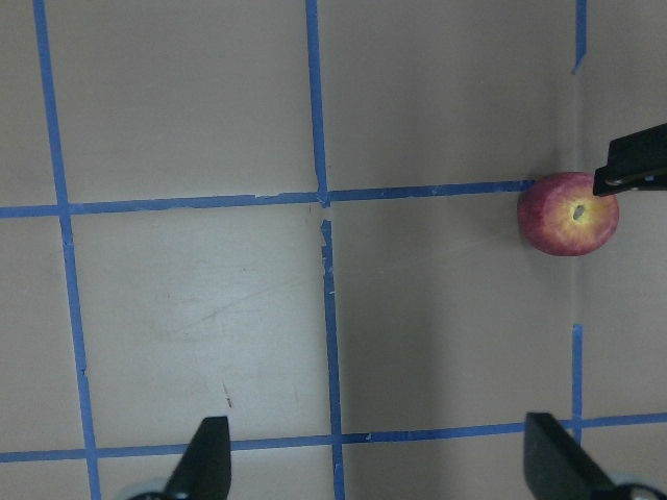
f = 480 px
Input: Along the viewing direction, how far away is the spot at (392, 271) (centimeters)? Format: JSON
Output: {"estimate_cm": 46.0}
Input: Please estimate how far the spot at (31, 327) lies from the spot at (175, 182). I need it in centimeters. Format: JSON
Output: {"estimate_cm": 19.5}
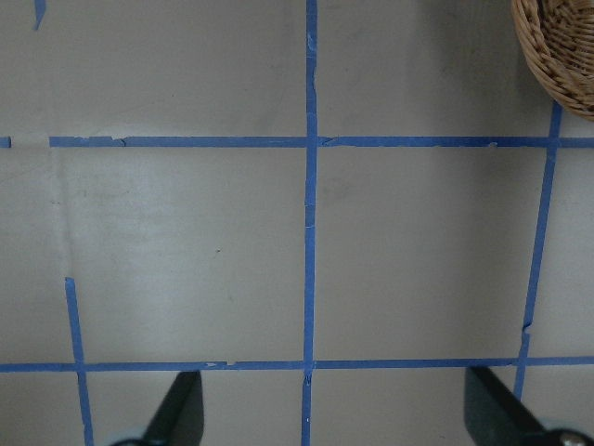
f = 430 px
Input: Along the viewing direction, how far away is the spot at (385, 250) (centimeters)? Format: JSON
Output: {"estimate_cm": 44.4}
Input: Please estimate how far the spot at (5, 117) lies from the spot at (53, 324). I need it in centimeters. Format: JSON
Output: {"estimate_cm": 21.2}
